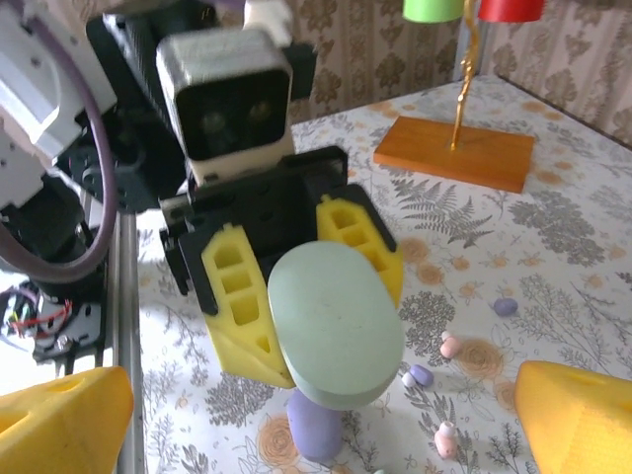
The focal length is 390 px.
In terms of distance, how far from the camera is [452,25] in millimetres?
771

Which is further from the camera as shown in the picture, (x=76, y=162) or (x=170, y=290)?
(x=170, y=290)

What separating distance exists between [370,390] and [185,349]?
1.078 feet

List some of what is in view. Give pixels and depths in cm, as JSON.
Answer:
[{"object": "table", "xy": [612, 188], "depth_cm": 50.5}, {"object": "purple case", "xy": [314, 427], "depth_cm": 30.5}, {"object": "earbuds", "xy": [449, 346], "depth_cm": 35.8}, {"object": "green case", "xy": [336, 326], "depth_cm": 12.4}]

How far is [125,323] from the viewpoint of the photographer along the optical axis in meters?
0.428

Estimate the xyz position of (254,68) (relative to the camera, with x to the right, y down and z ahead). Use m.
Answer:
(-0.021, -0.055, 0.126)

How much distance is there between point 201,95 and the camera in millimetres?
125

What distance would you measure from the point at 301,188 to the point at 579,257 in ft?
1.284

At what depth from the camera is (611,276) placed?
0.408 meters

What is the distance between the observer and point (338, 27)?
2.278 ft

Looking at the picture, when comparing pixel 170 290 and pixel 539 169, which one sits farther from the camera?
pixel 539 169

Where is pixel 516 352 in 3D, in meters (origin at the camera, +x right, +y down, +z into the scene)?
(0.187, 0.109, 0.361)

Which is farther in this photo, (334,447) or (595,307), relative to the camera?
(595,307)

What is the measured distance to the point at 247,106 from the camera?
0.448 ft

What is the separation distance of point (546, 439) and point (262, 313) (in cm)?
9.2

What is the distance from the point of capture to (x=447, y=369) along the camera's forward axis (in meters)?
0.355

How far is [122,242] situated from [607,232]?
0.613 metres

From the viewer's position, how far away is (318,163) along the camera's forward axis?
19.0cm
